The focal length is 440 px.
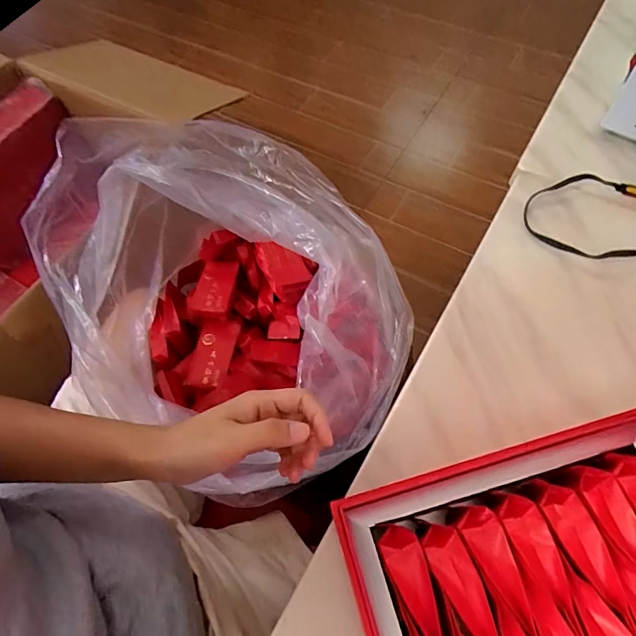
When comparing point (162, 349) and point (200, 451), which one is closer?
point (200, 451)

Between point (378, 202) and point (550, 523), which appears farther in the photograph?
point (378, 202)

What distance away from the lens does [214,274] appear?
26.99 inches

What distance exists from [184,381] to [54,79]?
70.7 cm

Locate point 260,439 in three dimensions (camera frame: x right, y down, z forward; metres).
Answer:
(-0.039, 0.083, 0.300)

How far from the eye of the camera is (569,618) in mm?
263

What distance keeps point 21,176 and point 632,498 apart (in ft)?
3.76

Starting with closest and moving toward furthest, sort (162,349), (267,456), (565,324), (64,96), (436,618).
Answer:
(436,618) < (565,324) < (267,456) < (162,349) < (64,96)

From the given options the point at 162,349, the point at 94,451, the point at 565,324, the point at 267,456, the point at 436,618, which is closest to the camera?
the point at 436,618

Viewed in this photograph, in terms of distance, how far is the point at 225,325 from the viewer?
636mm

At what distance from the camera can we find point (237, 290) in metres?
0.69

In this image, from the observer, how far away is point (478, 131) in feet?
5.16

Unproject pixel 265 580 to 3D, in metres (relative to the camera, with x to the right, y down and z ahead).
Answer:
(-0.058, 0.292, 0.490)

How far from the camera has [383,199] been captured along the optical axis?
1.41 metres

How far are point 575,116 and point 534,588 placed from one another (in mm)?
523

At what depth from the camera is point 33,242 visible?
43.6 cm

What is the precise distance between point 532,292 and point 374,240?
0.16 m

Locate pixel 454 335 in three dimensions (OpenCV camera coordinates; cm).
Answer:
(12.4, 1.5, 40.0)

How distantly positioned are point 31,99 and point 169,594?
105.5 cm

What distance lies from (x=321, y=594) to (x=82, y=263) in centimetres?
44.0

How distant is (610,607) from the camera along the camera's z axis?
26.5 centimetres

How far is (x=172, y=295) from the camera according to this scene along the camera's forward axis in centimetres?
68.3

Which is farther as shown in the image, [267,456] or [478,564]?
[267,456]
